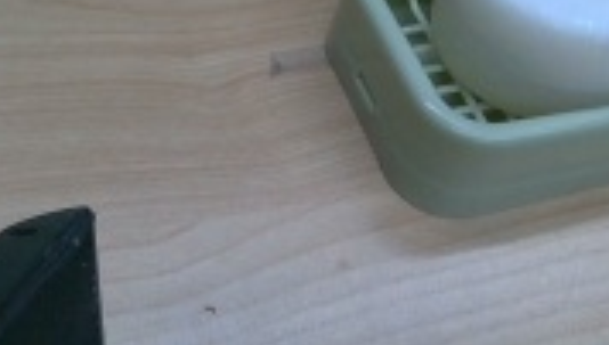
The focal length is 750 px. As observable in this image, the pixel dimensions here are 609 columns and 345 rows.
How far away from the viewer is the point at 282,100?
232 mm

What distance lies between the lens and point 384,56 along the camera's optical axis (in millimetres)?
209

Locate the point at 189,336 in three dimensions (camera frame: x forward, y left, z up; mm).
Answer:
(182, 28, -41)

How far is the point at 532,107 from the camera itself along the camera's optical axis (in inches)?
8.24

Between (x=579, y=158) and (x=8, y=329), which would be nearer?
(x=8, y=329)

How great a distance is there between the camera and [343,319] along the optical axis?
0.627 ft

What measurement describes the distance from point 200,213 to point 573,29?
110 mm

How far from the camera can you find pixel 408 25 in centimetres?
24.3

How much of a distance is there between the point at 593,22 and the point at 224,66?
0.357 ft

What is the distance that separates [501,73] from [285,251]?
0.077 metres

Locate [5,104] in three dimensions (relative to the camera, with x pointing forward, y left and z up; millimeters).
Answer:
(215, 87, 20)

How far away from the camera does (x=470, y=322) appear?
19.6cm

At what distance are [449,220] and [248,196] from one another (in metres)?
0.059

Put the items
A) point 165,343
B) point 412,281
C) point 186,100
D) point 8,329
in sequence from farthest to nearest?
point 186,100 → point 412,281 → point 165,343 → point 8,329

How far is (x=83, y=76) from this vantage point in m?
0.226

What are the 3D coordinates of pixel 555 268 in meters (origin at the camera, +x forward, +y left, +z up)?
(0.211, -0.071, -0.027)

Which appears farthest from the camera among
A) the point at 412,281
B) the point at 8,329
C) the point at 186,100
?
the point at 186,100

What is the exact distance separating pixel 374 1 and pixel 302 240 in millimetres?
72

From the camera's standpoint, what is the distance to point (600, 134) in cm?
20.6

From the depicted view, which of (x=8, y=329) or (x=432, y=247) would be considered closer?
(x=8, y=329)

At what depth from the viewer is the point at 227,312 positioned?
187 millimetres

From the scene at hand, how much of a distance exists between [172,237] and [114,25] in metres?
0.082
